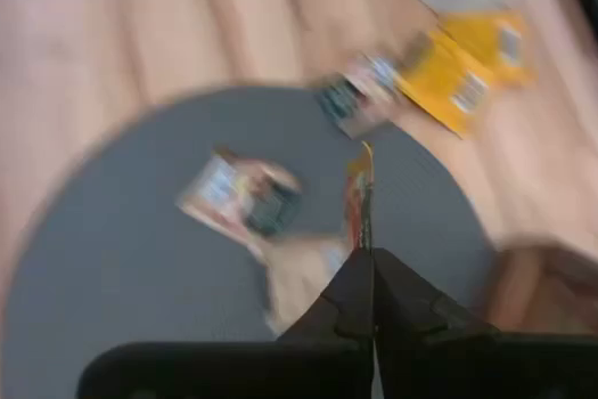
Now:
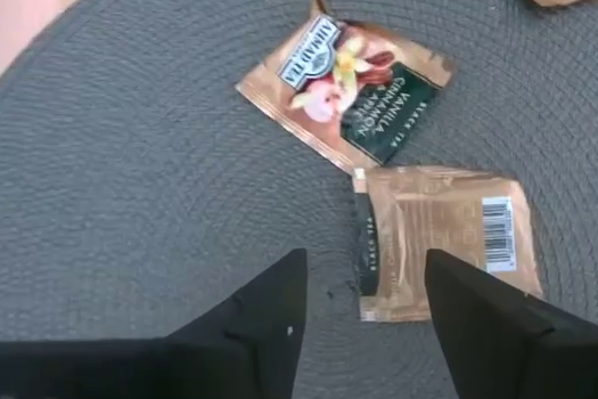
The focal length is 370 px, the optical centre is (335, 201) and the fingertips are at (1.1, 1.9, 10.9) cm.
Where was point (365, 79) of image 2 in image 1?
[255, 195]
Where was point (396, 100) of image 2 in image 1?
[276, 204]
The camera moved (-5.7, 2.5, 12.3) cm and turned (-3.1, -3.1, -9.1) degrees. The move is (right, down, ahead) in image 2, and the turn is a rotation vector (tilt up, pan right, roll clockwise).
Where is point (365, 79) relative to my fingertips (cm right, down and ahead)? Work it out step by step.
In image 1: (255, 195)
Lens distortion: small
With the camera's turn undone = (255, 195) rotated by (3.1, 3.1, 9.1) degrees = (279, 164)
Shift in x = 279 - 365 = -86 px
Pixels from centre = 279 - 335 = -56 px
Depth = (focal length * move right - pixels from centre * move ahead) / shift = (370 * (-5.7) - (-56) * 12.3) / (-86) = (-2109 - (-688.8)) / (-86) = -1420.2 / (-86) = 16.5 cm
Right of the camera = (x - centre x) * depth / focal length = (365 - 335) * 16.5 / 370 = 1.3 cm
Down from the camera = (y - centre y) * depth / focal length = (79 - 201) * 16.5 / 370 = -5.4 cm
From the fingertips = (right, down, depth) - fingertips = (1.3, -5.4, 16.5) - (1.1, 1.9, 10.9) = (0.2, -7.3, 5.6) cm
Would closing now pinch that exact spot? no
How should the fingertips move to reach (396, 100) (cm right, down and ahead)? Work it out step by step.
In image 1: (276, 204)
Lens distortion: small
With the camera's turn undone = (276, 204) rotated by (3.1, 3.1, 9.1) degrees = (298, 176)
Shift in x = 298 - 396 = -98 px
Pixels from centre = 298 - 335 = -37 px
Depth = (focal length * move right - pixels from centre * move ahead) / shift = (370 * (-5.7) - (-37) * 12.3) / (-98) = (-2109 - (-455.1)) / (-98) = -1653.9 / (-98) = 16.9 cm
Right of the camera = (x - centre x) * depth / focal length = (396 - 335) * 16.9 / 370 = 2.8 cm
Down from the camera = (y - centre y) * depth / focal length = (100 - 201) * 16.9 / 370 = -4.6 cm
From the fingertips = (right, down, depth) - fingertips = (2.8, -4.6, 16.9) - (1.1, 1.9, 10.9) = (1.7, -6.5, 6.0) cm
Would closing now pinch that exact spot? no
